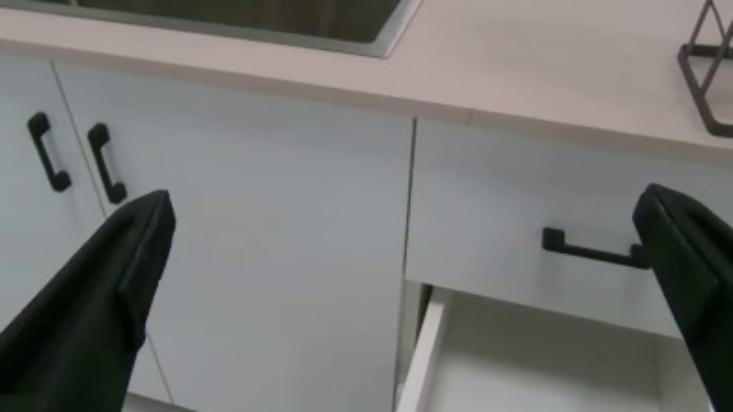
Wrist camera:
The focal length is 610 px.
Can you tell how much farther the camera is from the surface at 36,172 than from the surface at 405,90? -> approximately 19.7 centimeters
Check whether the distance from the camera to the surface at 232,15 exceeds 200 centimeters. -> no
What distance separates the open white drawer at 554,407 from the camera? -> approximately 75.2 centimeters
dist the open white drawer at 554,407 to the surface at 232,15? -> approximately 75.8 centimeters
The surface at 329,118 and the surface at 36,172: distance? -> approximately 40.0 centimeters
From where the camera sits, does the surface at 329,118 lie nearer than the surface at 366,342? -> yes
